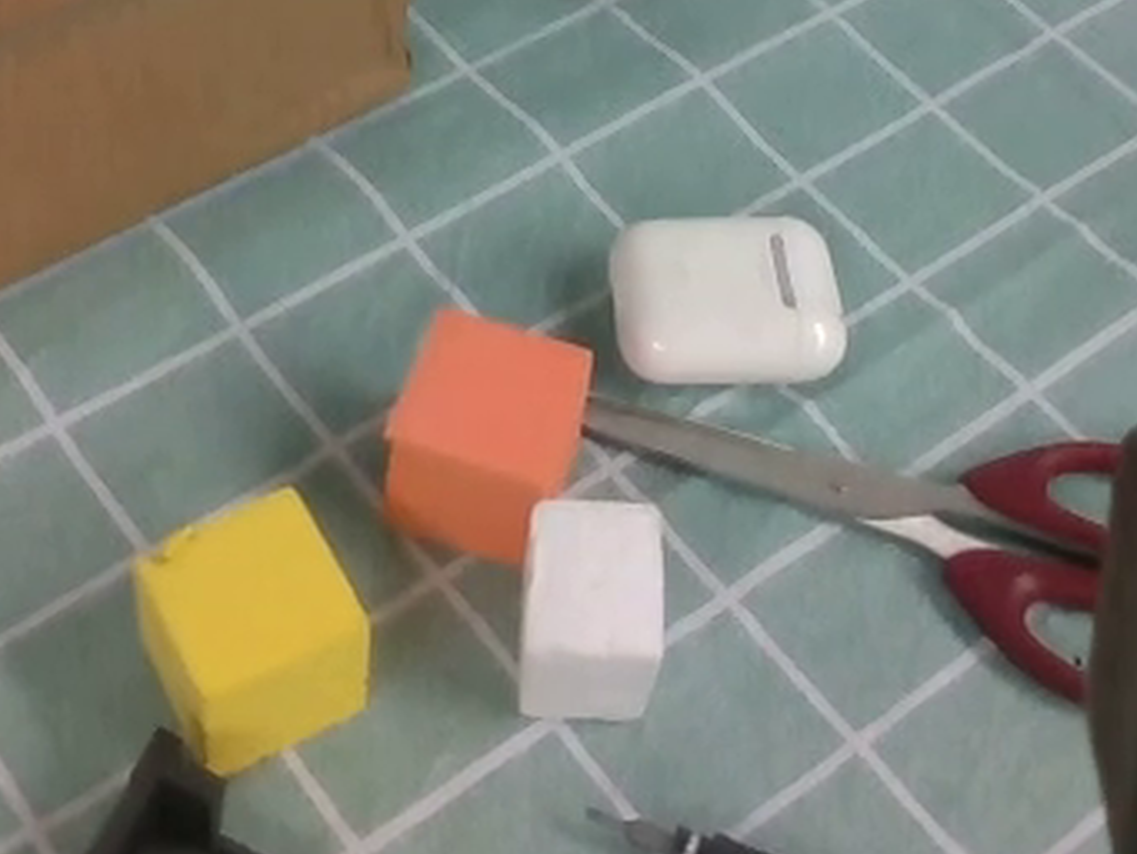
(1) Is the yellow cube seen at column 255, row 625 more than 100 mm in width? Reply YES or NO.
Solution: NO.
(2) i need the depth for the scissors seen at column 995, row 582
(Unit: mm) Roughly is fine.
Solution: 438 mm.
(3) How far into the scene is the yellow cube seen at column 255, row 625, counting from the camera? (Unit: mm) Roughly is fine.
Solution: 388 mm.
